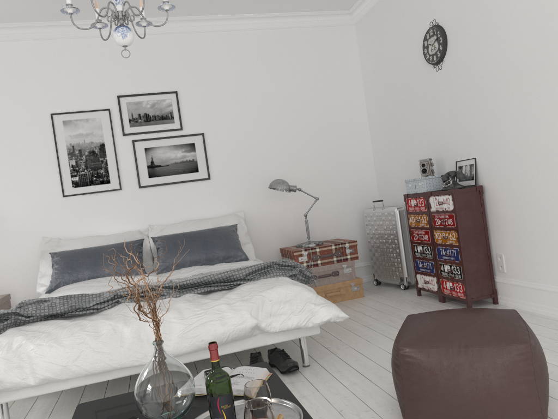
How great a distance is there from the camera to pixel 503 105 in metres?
3.45

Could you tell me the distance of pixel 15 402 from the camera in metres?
3.07

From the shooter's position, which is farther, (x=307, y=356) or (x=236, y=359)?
(x=236, y=359)

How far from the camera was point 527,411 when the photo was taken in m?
1.83

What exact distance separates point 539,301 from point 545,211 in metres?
0.65

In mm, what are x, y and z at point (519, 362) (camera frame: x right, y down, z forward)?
(912, 579, 1832)

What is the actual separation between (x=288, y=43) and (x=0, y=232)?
11.4ft

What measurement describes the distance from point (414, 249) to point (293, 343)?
1538 mm

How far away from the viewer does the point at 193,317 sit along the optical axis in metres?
2.69

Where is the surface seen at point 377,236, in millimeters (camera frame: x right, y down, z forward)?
(1021, 278, 4987)

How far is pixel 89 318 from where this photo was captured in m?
2.84

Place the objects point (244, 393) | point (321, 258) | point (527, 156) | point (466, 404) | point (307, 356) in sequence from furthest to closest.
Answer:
1. point (321, 258)
2. point (527, 156)
3. point (307, 356)
4. point (466, 404)
5. point (244, 393)

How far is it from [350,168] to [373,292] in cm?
143

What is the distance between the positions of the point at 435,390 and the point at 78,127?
4.09 m

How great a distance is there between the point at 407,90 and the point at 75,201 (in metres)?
3.38

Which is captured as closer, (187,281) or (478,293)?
(187,281)

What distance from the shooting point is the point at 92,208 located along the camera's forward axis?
4.74 metres

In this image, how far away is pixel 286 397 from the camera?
177 cm

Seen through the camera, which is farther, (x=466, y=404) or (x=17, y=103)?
(x=17, y=103)

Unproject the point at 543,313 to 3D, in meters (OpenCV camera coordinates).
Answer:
(1.82, 0.72, 3.33)

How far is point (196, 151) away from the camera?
4998 mm

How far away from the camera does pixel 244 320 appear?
2.70m

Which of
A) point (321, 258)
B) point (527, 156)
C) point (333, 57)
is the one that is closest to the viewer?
point (527, 156)
